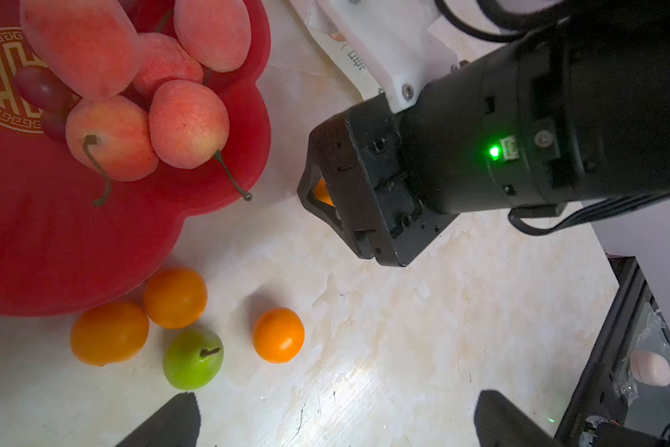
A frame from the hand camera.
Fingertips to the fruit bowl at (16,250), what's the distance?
~15.5 centimeters
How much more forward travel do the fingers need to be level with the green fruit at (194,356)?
~5.3 centimeters
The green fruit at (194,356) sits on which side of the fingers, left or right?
left
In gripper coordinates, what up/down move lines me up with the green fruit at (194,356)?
3.2 centimeters down
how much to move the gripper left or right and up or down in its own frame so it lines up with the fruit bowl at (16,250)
14.1 centimeters left / 2.6 centimeters up
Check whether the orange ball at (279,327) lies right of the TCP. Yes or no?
no
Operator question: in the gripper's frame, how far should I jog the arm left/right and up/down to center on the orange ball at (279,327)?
3.3 centimeters left / 3.8 centimeters down
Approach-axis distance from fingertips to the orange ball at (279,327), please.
~8.1 centimeters
